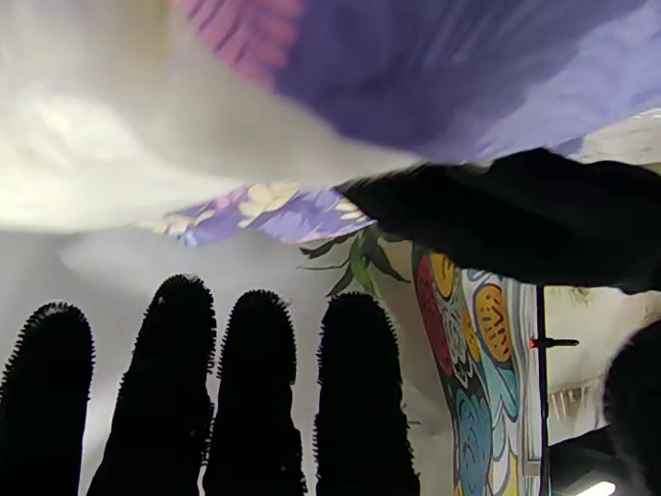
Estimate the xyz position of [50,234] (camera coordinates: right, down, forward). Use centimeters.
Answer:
(-38.2, -2.0, 66.1)

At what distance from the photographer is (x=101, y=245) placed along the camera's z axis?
2.425 ft

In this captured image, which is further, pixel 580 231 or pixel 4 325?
pixel 4 325

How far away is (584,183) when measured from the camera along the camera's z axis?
236 mm

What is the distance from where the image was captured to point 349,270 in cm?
108.6

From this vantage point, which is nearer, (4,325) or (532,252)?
(532,252)

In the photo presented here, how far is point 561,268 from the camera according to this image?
24.8cm

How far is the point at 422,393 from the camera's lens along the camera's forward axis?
112.9 centimetres

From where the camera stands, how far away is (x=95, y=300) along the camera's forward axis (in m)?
0.729

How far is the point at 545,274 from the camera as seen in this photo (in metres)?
0.248

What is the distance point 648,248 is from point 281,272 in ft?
2.511

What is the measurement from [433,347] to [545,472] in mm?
567

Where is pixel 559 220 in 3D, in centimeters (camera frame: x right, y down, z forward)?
(9.1, -1.1, 23.8)

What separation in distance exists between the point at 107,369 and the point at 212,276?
24.2cm

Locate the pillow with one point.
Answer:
[57,131]

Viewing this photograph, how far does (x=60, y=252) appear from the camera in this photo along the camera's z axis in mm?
684

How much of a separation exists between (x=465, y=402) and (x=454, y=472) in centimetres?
14.8

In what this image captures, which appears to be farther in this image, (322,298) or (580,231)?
(322,298)
